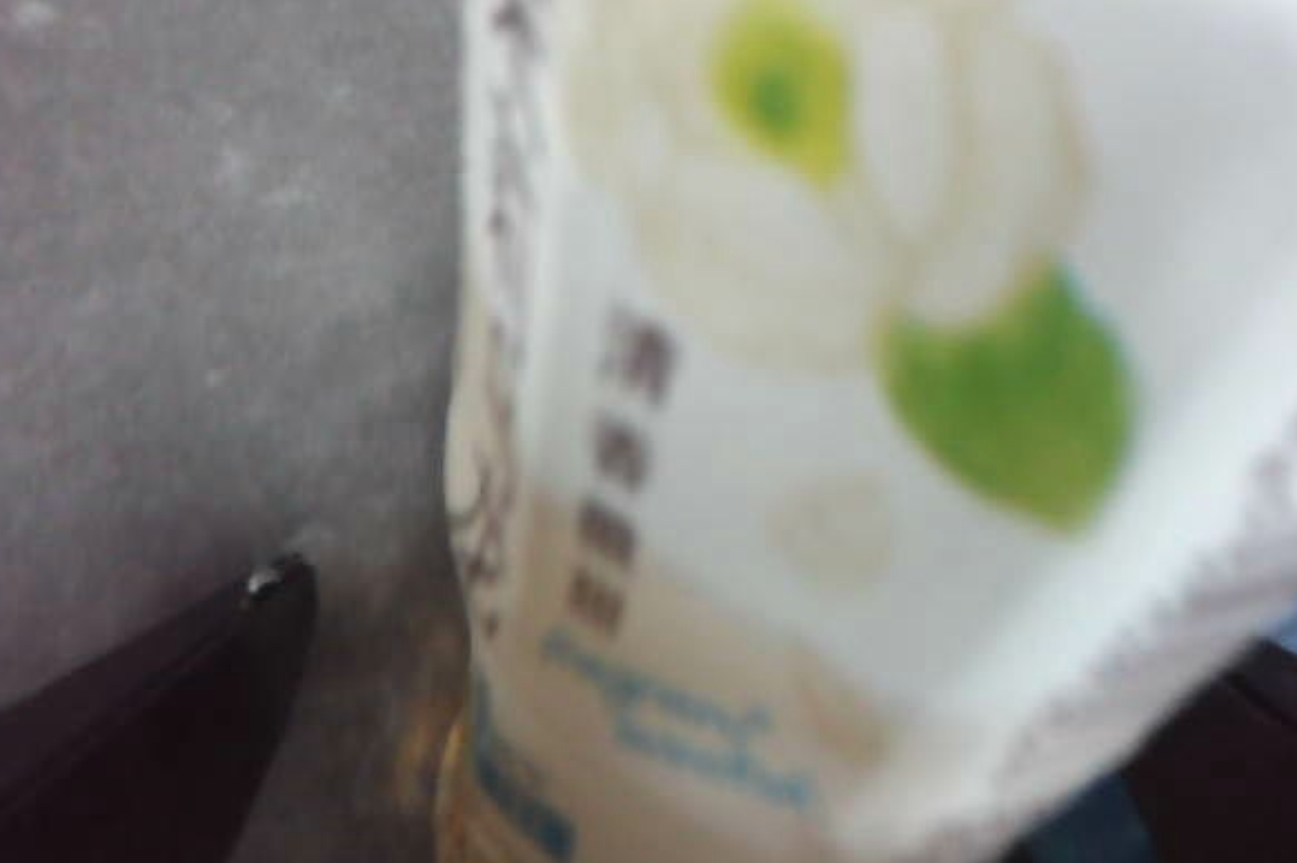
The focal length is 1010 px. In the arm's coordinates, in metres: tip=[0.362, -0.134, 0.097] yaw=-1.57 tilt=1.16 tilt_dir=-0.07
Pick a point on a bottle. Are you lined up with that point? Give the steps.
Bottle: pixel (855, 356)
Going straight down, the gripper lands at: (700, 577)
Offset right in the image ≈ 0.013 m
Offset up in the image ≈ 0.012 m
Image right, in the arm's axes = (cos(yaw), sin(yaw)) = (cos(-1.57), sin(-1.57)) = (0.001, -1.000)
Image up, in the arm's axes = (-sin(yaw), cos(yaw)) = (1.000, 0.001)
Move = offset right × image right + offset up × image up = 0.013 × (0.001, -1.000) + 0.012 × (1.000, 0.001) = (0.012, -0.013) m
Target = tip + move = (0.362, -0.134) + (0.012, -0.013) = (0.374, -0.147) m
Length of the move = √(0.012² + (-0.013)²) = 0.018 m
Lined up (within 0.02 m)? 0.018 < 0.02, so yes
